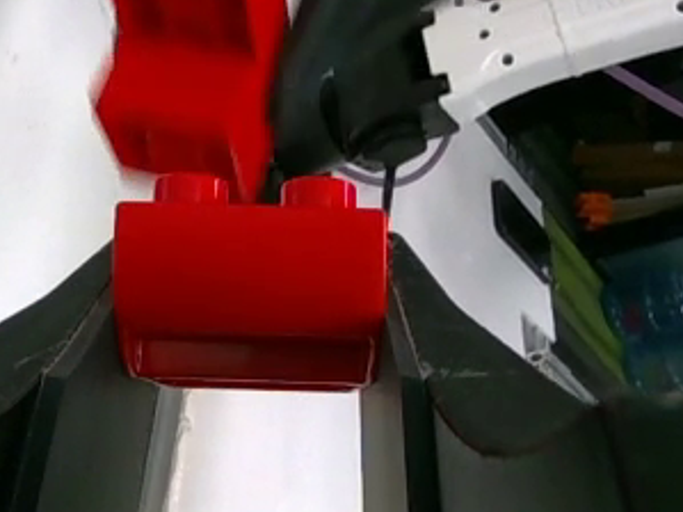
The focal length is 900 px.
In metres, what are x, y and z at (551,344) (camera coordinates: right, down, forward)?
(0.242, 0.099, 1.079)

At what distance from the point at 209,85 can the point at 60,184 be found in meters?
0.31

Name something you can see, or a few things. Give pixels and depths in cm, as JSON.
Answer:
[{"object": "red studded brick", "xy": [250, 293], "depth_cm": 10.2}]

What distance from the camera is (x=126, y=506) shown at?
12.3 centimetres

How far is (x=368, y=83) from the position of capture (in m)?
0.57

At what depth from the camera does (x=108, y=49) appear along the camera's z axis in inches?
20.81

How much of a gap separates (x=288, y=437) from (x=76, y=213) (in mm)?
204

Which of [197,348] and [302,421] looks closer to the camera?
[197,348]

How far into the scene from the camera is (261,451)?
21.72 inches

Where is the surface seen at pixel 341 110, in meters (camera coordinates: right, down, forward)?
(0.000, -0.097, 0.591)

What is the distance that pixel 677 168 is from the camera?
426.9cm

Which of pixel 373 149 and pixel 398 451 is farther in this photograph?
pixel 373 149

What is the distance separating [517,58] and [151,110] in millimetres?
394

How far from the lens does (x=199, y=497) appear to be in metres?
0.49

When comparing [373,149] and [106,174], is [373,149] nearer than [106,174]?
No

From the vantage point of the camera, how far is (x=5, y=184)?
435 mm

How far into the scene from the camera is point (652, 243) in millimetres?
4299

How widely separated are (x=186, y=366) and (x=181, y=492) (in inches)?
15.59
